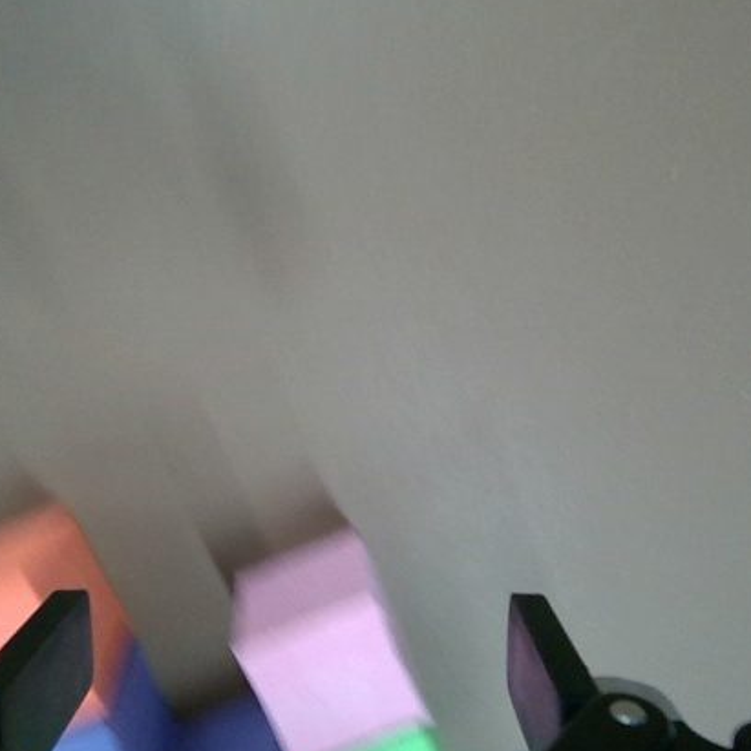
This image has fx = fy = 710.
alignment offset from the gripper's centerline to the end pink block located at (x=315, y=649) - Left: 0.1 cm / down: 5.8 cm.
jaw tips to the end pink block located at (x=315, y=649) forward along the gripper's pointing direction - 10.7 cm.
